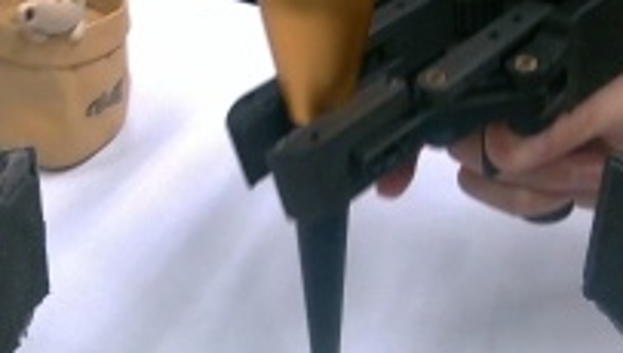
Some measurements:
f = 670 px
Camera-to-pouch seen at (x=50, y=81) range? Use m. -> 0.311 metres
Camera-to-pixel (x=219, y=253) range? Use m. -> 0.315 metres
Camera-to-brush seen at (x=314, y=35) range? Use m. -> 0.158 metres
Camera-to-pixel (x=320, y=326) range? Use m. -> 0.206 metres
